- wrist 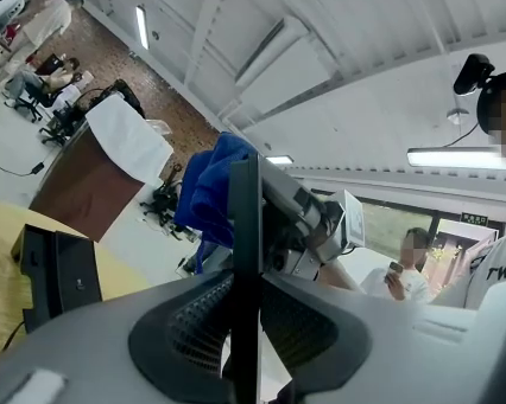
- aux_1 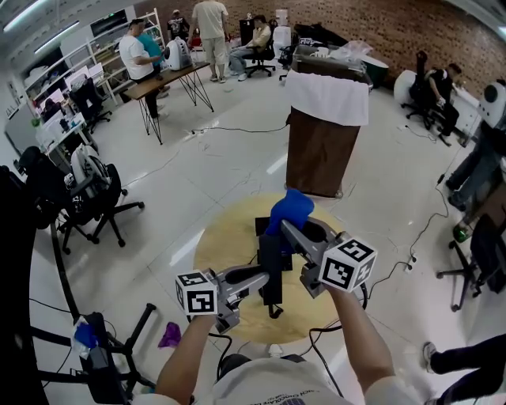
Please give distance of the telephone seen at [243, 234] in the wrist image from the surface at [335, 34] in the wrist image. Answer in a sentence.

The actual distance between the telephone seen at [243, 234] in the wrist image and the surface at [335, 34] in the wrist image is close to 2.16 meters.

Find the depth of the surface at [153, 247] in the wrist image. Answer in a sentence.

The picture puts the surface at [153, 247] in the wrist image at a depth of 2.37 meters.

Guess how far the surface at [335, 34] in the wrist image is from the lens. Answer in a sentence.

The surface at [335, 34] in the wrist image has a depth from the camera of 1.23 meters.

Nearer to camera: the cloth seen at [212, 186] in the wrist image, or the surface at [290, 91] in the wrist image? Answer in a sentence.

Between the cloth seen at [212, 186] in the wrist image and the surface at [290, 91] in the wrist image, the lens is nearest to the cloth seen at [212, 186] in the wrist image.

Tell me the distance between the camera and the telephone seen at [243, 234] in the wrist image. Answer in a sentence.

The telephone seen at [243, 234] in the wrist image lies at roughly 0.09 meters from the camera.

